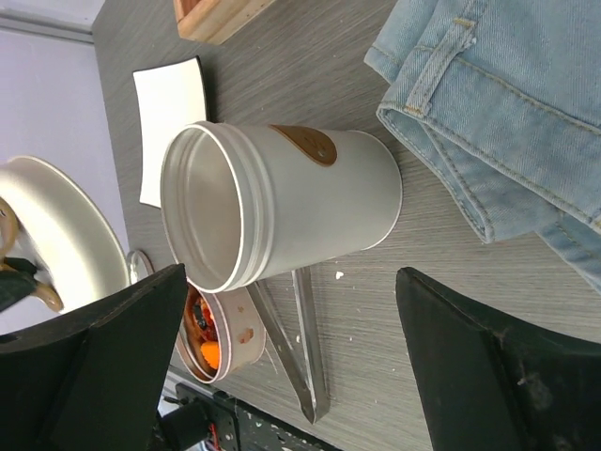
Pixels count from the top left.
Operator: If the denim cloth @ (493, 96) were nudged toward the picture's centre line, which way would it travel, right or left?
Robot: left
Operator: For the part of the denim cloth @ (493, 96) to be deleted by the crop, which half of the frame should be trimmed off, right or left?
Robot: right
